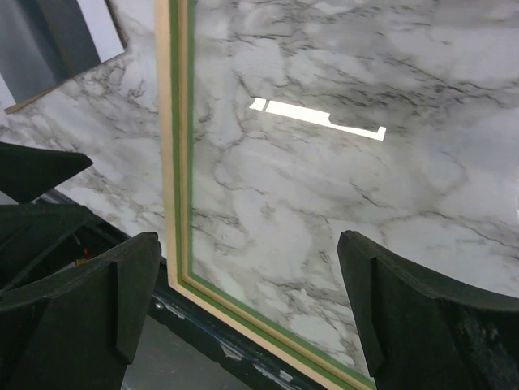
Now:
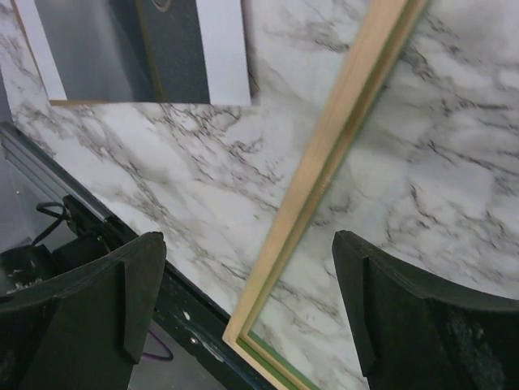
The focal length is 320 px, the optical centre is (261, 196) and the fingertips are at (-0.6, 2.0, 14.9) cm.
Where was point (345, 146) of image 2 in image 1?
[186, 63]
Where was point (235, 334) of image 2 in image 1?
[176, 275]
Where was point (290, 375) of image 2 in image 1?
[233, 306]
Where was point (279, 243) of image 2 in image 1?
[170, 166]
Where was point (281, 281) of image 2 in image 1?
[194, 208]
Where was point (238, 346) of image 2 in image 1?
[184, 289]
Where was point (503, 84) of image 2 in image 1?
out of view
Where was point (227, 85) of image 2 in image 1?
[106, 42]
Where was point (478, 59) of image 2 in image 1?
out of view
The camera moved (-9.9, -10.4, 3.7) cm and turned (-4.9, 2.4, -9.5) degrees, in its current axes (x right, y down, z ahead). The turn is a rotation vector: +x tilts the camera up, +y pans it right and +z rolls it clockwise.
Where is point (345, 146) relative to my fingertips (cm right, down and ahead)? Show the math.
Same point in image 1: (186, 63)
Lens distortion: small
Without the rotation = (186, 63) rotated by (4.9, -2.4, 9.5) degrees = (195, 16)
Shift in x = 195 - 345 = -150 px
Pixels from centre = 195 - 261 = -66 px
Depth = (focal length · move right - pixels from centre · move ahead) / shift = (320 · (-9.9) - (-66) · 3.7) / (-150) = (-3168 - (-244.2)) / (-150) = -2923.8 / (-150) = 19.5 cm
Right of the camera = (x - centre x) · depth / focal length = (345 - 261) · 19.5 / 320 = 5.1 cm
Down from the camera = (y - centre y) · depth / focal length = (146 - 196) · 19.5 / 320 = -3.0 cm
Offset = (right, down, depth) - fingertips = (5.1, -3.0, 19.5) - (-0.6, 2.0, 14.9) = (5.7, -5.0, 4.6) cm
Is that point where the fingertips would close? no
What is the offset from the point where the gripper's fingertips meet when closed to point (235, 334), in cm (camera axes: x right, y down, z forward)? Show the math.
Same point in image 1: (176, 275)
Lens distortion: small
Without the rotation = (176, 275) rotated by (4.9, -2.4, 9.5) degrees = (153, 231)
Shift in y = 231 - 334 = -103 px
Pixels from centre = 231 - 196 = 35 px
Depth = (focal length · move down - pixels from centre · move ahead) / shift = (320 · (-10.4) - 35 · 3.7) / (-103) = (-3328 - 129.5) / (-103) = -3457.5 / (-103) = 33.6 cm
Right of the camera = (x - centre x) · depth / focal length = (235 - 261) · 33.6 / 320 = -2.7 cm
Down from the camera = (y - centre y) · depth / focal length = (334 - 196) · 33.6 / 320 = 14.5 cm
Offset = (right, down, depth) - fingertips = (-2.7, 14.5, 33.6) - (-0.6, 2.0, 14.9) = (-2.1, 12.5, 18.7) cm
Is that point where the fingertips would close? no
